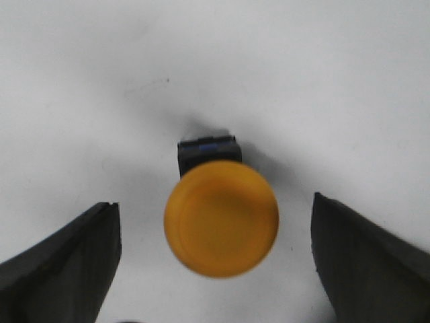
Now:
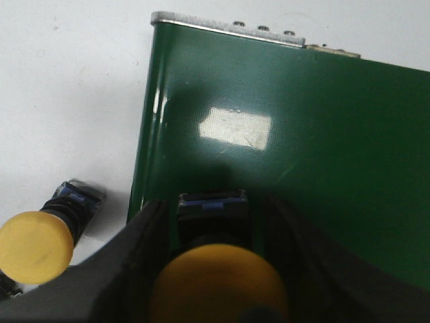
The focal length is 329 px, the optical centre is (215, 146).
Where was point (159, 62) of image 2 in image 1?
out of view
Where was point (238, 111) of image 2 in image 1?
out of view
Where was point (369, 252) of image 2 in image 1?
out of view
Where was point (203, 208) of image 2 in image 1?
moved
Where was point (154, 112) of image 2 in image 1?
out of view
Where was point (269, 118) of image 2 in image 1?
out of view
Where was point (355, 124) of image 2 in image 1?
out of view
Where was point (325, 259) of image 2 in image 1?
on the gripper
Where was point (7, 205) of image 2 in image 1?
out of view
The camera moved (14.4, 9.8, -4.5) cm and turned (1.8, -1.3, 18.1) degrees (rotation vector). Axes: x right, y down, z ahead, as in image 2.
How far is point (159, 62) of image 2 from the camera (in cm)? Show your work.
Match in image 1: out of view, so can't triangulate
Depth by eye ≈ 17.2 cm
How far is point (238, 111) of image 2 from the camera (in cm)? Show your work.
Match in image 1: out of view, so can't triangulate
Depth by eye ≈ 17.7 cm
